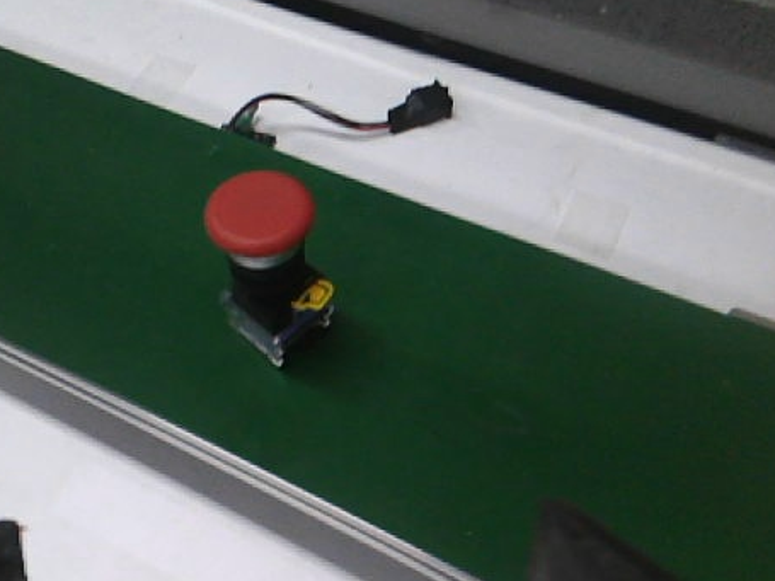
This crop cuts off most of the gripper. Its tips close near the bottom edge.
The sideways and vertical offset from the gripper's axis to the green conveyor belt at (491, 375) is 0.082 metres right and 0.056 metres down.
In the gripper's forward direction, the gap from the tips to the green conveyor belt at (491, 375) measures 0.209 metres.
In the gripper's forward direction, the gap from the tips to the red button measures 0.190 metres.
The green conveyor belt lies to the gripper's right.
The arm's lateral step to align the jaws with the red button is 0.008 metres left.
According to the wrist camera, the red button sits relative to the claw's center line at 0.012 metres up.
